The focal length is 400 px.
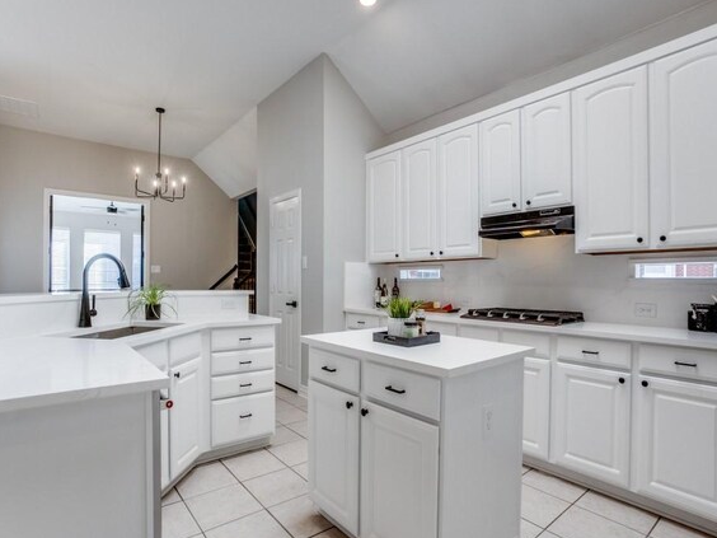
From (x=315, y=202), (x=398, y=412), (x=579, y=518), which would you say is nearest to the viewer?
(x=398, y=412)

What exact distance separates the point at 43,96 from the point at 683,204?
6305mm

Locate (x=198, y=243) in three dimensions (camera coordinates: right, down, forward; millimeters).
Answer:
(-2990, -471, 7323)

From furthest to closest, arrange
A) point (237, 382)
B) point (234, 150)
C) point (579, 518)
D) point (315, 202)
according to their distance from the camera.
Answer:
point (234, 150)
point (315, 202)
point (237, 382)
point (579, 518)

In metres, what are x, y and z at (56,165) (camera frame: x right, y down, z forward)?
(-4.59, -1.56, 5.88)

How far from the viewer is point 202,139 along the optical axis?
20.9 feet

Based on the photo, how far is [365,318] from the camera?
12.5 ft

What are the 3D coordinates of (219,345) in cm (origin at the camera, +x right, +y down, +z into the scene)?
(-92, 50, 257)

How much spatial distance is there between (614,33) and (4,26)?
16.0 feet

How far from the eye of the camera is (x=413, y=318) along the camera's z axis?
1.80 metres

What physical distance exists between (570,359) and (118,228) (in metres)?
10.6

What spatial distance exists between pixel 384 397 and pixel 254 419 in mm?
1497

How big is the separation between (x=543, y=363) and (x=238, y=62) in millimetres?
3962

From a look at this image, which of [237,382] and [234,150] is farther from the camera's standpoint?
[234,150]

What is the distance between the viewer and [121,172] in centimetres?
650

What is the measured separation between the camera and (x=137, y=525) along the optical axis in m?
1.00

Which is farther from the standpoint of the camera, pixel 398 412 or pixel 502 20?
pixel 502 20

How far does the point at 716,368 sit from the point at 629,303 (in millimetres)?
810

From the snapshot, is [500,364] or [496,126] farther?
[496,126]

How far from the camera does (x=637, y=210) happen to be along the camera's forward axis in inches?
95.3

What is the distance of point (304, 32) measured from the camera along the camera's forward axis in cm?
365

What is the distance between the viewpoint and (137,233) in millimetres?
10089

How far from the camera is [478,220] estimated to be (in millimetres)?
3262
